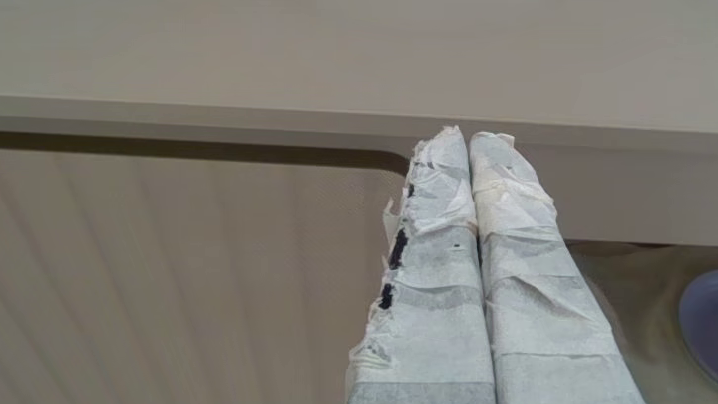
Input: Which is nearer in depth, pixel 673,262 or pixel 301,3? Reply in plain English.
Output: That would be pixel 301,3.
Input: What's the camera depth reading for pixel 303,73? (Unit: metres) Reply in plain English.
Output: Roughly 0.374 m from the viewpoint.
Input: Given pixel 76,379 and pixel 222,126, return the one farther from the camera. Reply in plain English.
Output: Pixel 76,379 is more distant.
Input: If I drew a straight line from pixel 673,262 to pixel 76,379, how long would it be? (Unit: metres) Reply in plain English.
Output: roughly 0.704 m
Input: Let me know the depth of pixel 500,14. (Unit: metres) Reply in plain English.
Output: 0.428 m from the camera.
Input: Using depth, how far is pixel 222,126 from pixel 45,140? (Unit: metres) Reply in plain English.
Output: Roughly 0.110 m.
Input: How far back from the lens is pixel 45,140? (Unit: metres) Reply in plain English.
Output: Roughly 0.390 m.
